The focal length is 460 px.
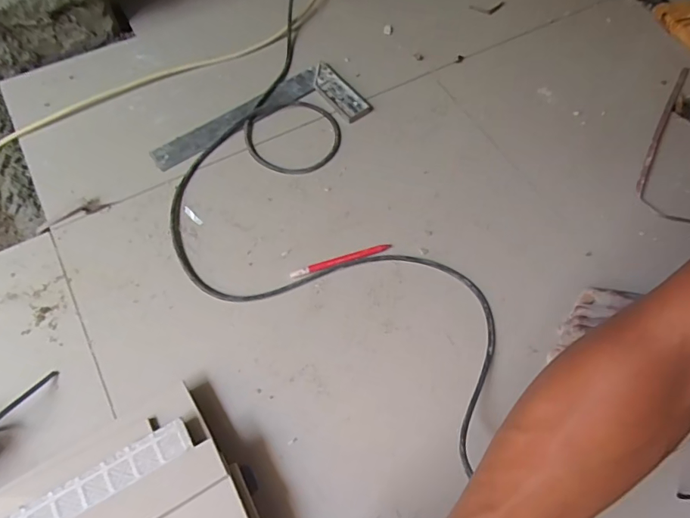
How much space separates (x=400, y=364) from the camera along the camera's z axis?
532 millimetres

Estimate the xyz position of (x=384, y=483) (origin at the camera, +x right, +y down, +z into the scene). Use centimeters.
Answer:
(4.1, 23.3, 47.7)

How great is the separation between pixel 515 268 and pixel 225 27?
721mm

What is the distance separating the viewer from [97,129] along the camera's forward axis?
2.189 feet

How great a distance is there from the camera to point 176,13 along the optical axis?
2.994ft

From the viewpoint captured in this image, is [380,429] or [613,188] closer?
[380,429]

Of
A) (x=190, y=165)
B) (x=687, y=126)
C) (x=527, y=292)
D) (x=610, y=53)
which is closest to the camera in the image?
(x=527, y=292)

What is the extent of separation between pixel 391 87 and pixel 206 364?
0.489 m

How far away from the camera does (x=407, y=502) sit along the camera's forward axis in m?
0.471

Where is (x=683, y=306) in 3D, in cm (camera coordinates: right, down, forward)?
(19.9, 2.8, 27.1)

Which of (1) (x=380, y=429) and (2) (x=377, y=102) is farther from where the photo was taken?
(2) (x=377, y=102)

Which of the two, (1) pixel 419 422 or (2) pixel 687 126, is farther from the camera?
(2) pixel 687 126

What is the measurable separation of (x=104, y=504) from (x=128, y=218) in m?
0.337

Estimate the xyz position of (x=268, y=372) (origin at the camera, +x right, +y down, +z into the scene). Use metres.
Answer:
(-0.087, 0.129, 0.522)

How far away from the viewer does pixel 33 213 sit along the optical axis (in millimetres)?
601

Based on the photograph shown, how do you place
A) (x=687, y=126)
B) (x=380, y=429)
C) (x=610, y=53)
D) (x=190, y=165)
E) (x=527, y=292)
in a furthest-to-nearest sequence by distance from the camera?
(x=610, y=53) → (x=687, y=126) → (x=190, y=165) → (x=527, y=292) → (x=380, y=429)

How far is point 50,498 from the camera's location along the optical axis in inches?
16.71

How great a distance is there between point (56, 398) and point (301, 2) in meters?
0.753

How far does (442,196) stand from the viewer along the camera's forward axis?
25.02 inches

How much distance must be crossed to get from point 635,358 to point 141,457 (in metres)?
0.427

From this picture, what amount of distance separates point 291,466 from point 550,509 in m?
0.279

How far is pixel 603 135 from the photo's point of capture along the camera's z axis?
698 millimetres

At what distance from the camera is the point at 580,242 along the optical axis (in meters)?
0.607
